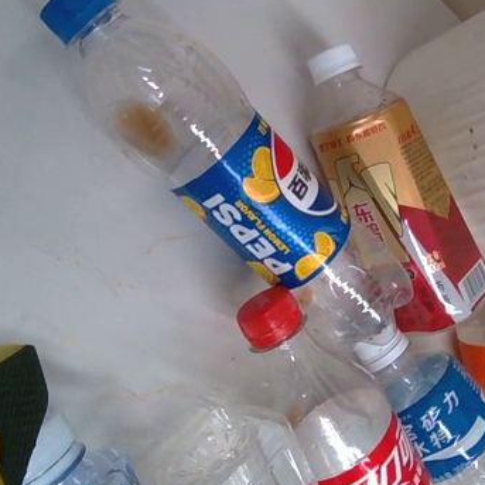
Which side of the blue-label bottle at (x=443, y=417) do I nudge, right or left, so it ends up farther from the middle of the image?
left
Assuming the lens faces south, is the Pepsi bottle at (x=231, y=173) west or east of the gold-label bottle at (x=400, y=208)?
east
Suppose the camera were aimed squarely at the red-label bottle at (x=358, y=456). Which way, right or left, should it pan to center the Pepsi bottle at (x=231, y=173)?
left
Which way should the wrist shift in the image, right or left, to go from hovering above the blue-label bottle at (x=443, y=417) to hovering above the red-label bottle at (x=358, y=456)?
left
